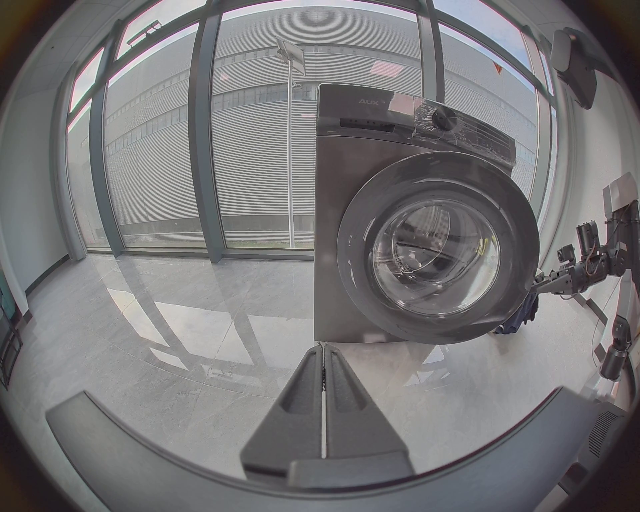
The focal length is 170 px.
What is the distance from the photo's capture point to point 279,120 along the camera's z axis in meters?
0.89

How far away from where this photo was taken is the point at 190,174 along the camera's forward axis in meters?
1.00

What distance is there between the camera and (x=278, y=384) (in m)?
0.51

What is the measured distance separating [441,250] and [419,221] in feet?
0.42

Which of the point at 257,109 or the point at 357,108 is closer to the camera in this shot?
the point at 357,108

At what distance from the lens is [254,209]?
1164 millimetres

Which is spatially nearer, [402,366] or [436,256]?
[436,256]

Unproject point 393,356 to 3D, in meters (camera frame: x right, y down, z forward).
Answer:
(0.300, 0.407, 0.606)

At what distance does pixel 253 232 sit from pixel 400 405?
1300 mm

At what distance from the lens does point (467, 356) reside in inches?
21.63

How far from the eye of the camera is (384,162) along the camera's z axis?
13.70 inches

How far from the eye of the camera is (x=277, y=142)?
95.3 cm

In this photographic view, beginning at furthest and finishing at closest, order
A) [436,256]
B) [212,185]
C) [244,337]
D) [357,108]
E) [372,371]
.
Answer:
[212,185] > [244,337] > [372,371] > [436,256] > [357,108]

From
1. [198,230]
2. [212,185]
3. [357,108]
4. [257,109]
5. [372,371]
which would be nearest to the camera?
[357,108]

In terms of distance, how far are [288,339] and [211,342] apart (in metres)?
0.34

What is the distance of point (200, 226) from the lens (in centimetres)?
118.8

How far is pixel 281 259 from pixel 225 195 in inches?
24.49

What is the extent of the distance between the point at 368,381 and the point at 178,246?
1.69 m

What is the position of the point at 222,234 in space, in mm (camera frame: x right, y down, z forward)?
(-750, -166, 1236)

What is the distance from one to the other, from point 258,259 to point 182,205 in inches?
29.81

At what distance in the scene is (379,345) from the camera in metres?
0.66

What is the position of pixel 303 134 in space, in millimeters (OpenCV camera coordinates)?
(-95, -745, 928)
